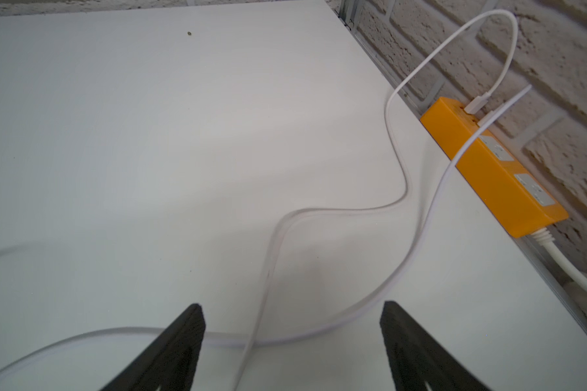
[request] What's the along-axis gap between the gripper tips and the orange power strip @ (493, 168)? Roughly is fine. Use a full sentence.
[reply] In the gripper's forward direction, the gap from the tips to the orange power strip @ (493, 168) measures 14 centimeters.
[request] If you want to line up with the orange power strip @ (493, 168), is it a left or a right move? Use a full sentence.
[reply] Measured against the claw, the orange power strip @ (493, 168) lies right.
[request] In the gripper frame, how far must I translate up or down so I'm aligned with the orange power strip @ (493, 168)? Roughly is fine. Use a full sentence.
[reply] For the arm to point straight at the orange power strip @ (493, 168), its up/down shift in the gripper's own frame is 1 centimeter up.
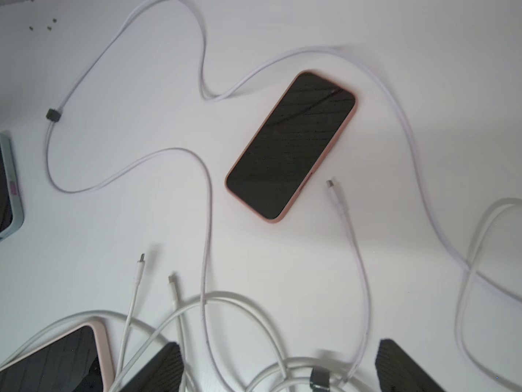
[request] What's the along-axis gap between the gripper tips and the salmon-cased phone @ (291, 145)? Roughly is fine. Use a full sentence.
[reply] In the gripper's forward direction, the gap from the tips to the salmon-cased phone @ (291, 145) measures 20 centimeters.
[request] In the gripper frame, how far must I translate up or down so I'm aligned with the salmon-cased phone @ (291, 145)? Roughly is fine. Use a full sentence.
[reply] For the arm to point straight at the salmon-cased phone @ (291, 145), its up/down shift in the gripper's own frame is 3 centimeters up.
